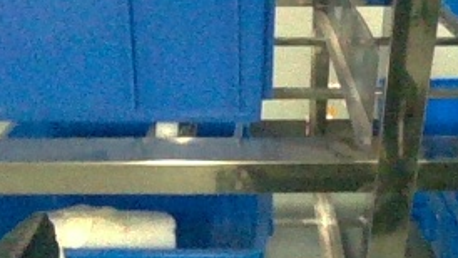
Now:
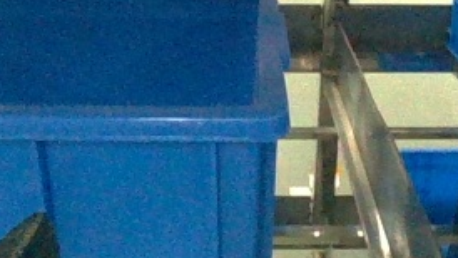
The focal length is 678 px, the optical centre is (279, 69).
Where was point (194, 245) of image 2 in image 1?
[222, 46]
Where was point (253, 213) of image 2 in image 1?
[260, 25]
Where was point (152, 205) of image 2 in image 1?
[196, 17]
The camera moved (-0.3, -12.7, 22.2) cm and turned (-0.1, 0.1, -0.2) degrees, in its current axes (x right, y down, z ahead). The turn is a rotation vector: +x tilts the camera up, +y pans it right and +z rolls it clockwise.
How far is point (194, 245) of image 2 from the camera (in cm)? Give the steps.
Match in image 1: (222, 46)
Lens distortion: small
With the camera's turn undone = (222, 46) rotated by (0.1, -0.1, 0.2) degrees = (221, 45)
Parallax in y = 45 - 245 = -200 px
Pixels from centre = 45 - 69 = -24 px
Depth = (focal length · move down - pixels from centre · move ahead) / parallax = (678 · (-12.7) - (-24) · 22.2) / (-200) = (-8610.6 - (-532.8)) / (-200) = -8077.8 / (-200) = 40.4 cm
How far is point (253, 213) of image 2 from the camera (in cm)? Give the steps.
Match in image 1: (260, 25)
Lens distortion: small
With the camera's turn undone = (260, 25) rotated by (0.1, -0.1, 0.2) degrees = (259, 24)
Parallax in y = 24 - 213 = -189 px
Pixels from centre = 24 - 69 = -45 px
Depth = (focal length · move down - pixels from centre · move ahead) / parallax = (678 · (-12.7) - (-45) · 22.2) / (-189) = (-8610.6 - (-999)) / (-189) = -7611.6 / (-189) = 40.3 cm
